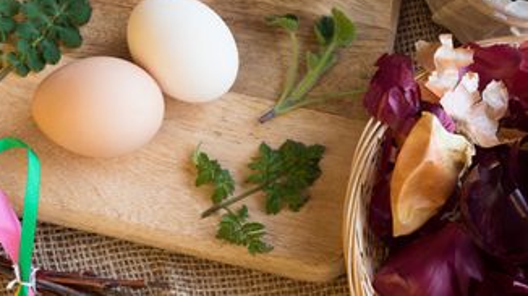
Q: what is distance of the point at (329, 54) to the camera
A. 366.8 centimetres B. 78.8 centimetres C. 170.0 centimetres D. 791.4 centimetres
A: B
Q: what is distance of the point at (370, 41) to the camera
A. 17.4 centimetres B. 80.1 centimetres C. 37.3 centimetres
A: B
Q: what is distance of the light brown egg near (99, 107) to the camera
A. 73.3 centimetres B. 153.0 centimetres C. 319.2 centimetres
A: A
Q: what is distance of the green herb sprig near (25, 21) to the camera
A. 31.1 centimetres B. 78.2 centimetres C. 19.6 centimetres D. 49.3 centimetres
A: B
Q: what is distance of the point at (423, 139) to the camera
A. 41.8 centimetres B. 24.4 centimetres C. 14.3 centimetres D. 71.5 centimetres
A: D
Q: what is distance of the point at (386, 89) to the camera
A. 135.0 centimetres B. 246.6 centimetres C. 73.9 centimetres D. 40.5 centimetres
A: C
